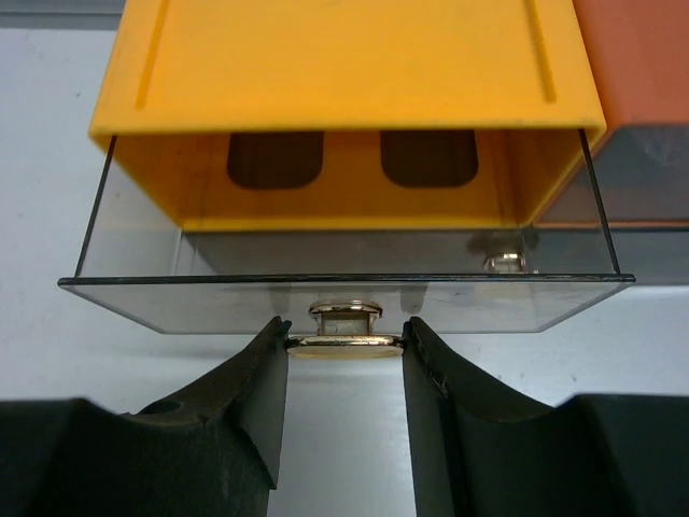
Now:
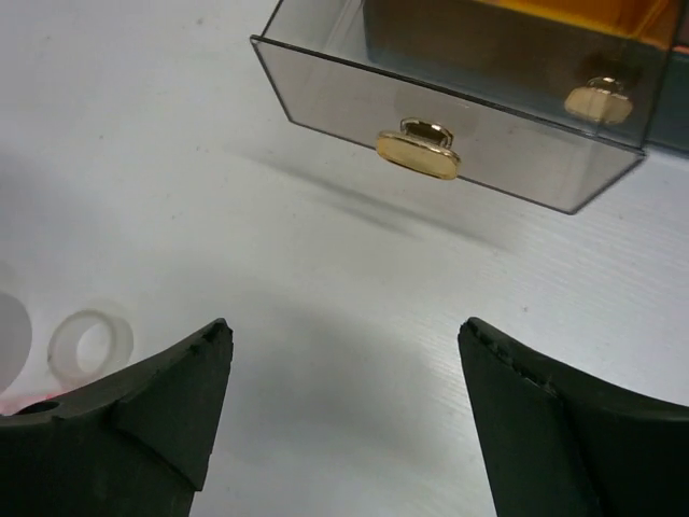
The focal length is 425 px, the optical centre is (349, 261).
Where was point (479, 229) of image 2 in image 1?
hidden
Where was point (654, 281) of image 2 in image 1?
hidden
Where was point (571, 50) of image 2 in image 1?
[464, 242]
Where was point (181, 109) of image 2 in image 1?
out of view
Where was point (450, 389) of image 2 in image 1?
out of view
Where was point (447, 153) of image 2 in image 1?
moved
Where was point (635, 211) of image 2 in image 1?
[591, 370]
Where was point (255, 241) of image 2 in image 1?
out of view
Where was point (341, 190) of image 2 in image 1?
hidden
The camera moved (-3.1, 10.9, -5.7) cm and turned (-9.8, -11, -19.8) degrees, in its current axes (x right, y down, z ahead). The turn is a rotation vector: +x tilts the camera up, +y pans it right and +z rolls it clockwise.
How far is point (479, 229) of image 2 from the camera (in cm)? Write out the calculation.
Same point in image 1: hidden, so can't triangulate
Estimated depth ~ 29.2 cm
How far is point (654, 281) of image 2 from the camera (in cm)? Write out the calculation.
Same point in image 1: hidden, so can't triangulate
Estimated depth ~ 27.2 cm
